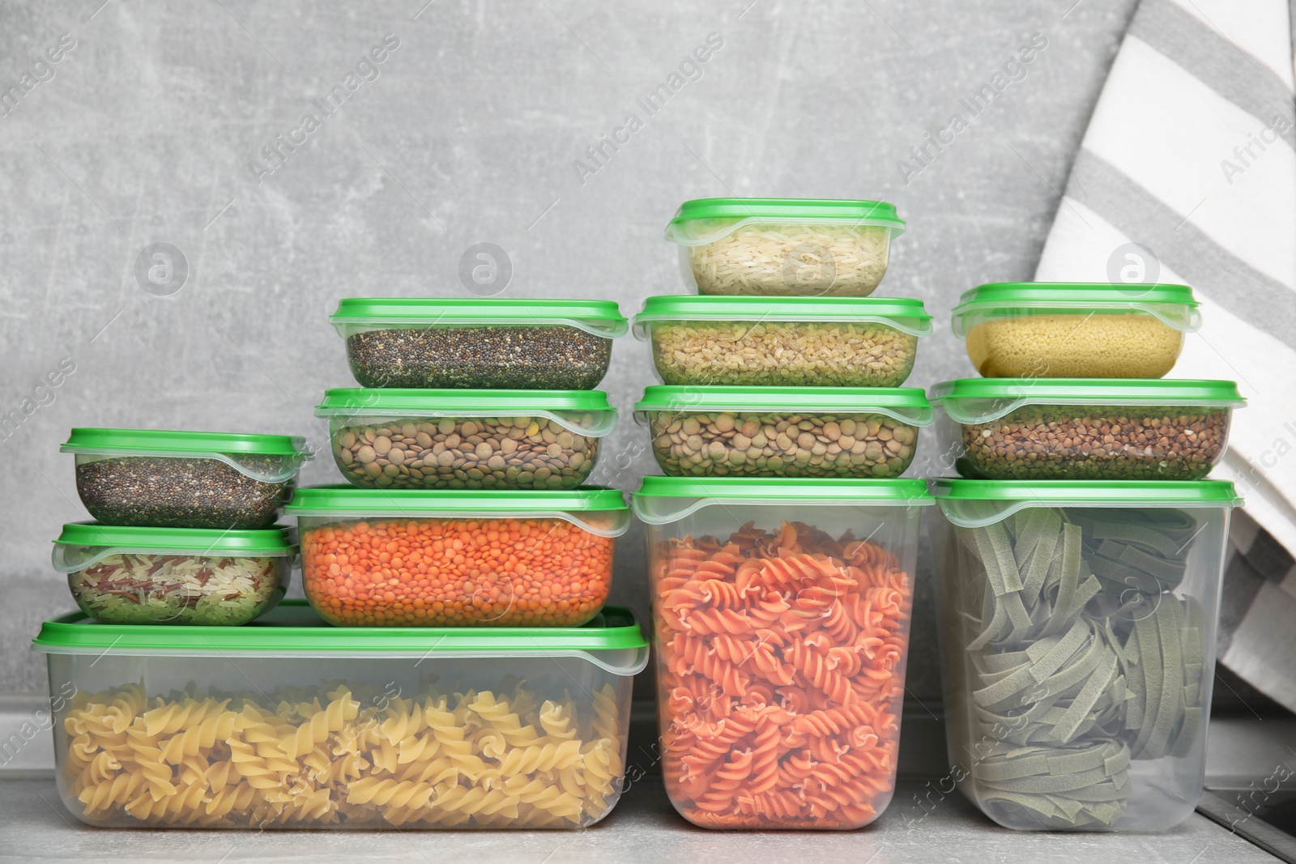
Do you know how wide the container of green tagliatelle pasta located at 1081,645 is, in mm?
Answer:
Somewhere near 127 mm.
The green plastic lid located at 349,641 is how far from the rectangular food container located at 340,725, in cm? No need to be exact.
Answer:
I get 4 cm.
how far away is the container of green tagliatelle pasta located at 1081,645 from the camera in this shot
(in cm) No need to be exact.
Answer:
The camera is 68 cm from the container of green tagliatelle pasta located at 1081,645.
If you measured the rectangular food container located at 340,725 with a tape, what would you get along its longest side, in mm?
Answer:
264 mm, roughly.
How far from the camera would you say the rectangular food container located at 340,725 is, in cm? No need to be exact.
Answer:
The rectangular food container located at 340,725 sits about 67 cm away.
